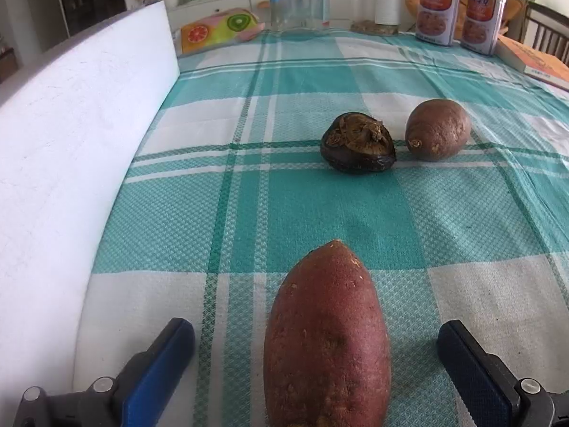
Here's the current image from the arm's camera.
Is it correct to say that the dark fruit near (358, 148) sits farther from the camera than the yam? Answer: Yes
If this picture were rotated 90 degrees counterclockwise, which of the yam or the dark fruit near (358, 148) would be further left? Answer: The dark fruit
If this photo were rotated 180 degrees, which would then sit nearer the bottom edge, the yam or the dark fruit near (358, 148)? Answer: The dark fruit
Would the yam need a longer hook than the dark fruit near (358, 148) to pull it in to the camera? Answer: No
